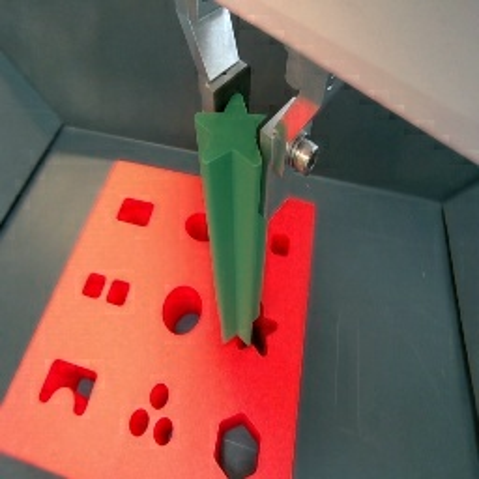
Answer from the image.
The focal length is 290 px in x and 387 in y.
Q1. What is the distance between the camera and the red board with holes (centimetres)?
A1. Looks like 23.9 cm.

